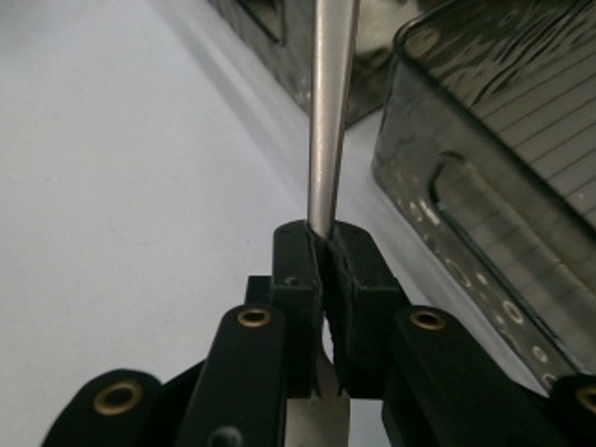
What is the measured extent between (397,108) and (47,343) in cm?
17.0

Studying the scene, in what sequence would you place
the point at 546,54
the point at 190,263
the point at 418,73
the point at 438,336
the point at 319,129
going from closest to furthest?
the point at 438,336 → the point at 319,129 → the point at 418,73 → the point at 190,263 → the point at 546,54

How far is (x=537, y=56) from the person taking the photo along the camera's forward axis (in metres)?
0.198

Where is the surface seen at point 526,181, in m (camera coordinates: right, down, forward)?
(0.059, -0.011, 0.107)

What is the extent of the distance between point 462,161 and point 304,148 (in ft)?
0.301

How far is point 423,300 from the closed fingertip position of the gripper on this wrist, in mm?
77

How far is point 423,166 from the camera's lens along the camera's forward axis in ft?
0.473

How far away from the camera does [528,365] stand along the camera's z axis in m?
0.153

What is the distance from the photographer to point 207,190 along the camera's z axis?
19.3 centimetres

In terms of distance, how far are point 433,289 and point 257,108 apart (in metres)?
0.123

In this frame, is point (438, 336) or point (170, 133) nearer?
point (438, 336)

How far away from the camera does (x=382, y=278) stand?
3.01 inches

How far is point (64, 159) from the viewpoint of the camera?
0.207 meters

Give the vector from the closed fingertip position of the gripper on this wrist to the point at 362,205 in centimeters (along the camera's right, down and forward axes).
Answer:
(2.6, -1.5, 7.3)

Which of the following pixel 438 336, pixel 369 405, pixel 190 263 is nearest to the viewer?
pixel 438 336

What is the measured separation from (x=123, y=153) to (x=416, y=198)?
14.6 centimetres

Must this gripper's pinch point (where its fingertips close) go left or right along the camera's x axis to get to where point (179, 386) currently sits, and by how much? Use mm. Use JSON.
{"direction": "left", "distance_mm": 22}

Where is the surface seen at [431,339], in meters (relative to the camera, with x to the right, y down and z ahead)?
(0.021, 0.018, 0.065)

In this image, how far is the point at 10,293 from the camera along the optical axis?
179 millimetres

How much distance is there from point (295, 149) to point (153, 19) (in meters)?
0.135

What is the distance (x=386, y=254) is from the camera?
176mm

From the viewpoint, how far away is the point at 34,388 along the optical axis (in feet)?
0.528

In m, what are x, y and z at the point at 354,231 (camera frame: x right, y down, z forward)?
(0.013, 0.002, 0.095)

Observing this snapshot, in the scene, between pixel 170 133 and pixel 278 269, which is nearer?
pixel 278 269

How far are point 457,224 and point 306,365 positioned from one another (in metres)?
0.093

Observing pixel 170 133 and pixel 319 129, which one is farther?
pixel 170 133

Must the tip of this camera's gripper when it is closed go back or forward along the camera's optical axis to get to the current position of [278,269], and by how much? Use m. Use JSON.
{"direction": "back", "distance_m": 0.033}
